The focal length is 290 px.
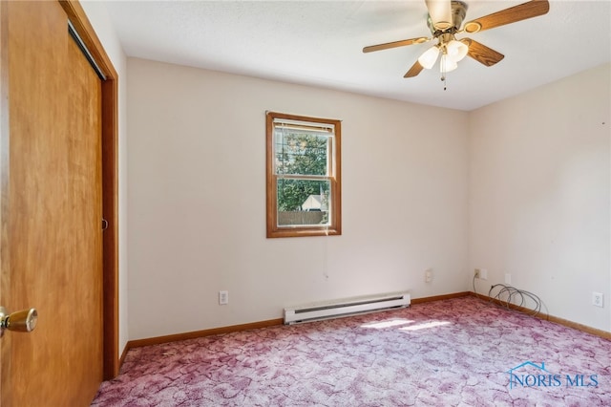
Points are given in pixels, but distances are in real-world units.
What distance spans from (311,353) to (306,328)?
0.48m

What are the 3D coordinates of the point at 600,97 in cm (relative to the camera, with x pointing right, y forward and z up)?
(269, 265, 96)

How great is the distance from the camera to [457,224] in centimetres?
384

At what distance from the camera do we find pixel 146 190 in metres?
2.48

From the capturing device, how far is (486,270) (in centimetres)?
368

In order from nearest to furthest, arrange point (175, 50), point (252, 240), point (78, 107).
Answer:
point (78, 107) < point (175, 50) < point (252, 240)

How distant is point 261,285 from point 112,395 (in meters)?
1.35

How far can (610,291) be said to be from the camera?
2.57 metres

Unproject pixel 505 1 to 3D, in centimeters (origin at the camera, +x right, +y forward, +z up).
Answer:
(122, 177, 123)

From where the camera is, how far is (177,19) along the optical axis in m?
1.96

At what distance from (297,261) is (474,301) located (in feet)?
7.73

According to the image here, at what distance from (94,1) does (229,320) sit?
2.53m

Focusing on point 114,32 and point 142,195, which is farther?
point 142,195

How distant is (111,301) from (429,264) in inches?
131

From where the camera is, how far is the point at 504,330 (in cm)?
276

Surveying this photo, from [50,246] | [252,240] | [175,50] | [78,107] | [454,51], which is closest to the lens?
[50,246]

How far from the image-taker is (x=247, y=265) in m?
2.80

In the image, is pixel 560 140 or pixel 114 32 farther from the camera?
pixel 560 140

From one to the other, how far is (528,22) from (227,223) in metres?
2.77

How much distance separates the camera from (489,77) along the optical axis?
2875 millimetres

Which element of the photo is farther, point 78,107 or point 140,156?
point 140,156

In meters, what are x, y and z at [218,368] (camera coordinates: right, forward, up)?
(-0.64, 2.12, -1.20)

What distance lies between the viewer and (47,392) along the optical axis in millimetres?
1126
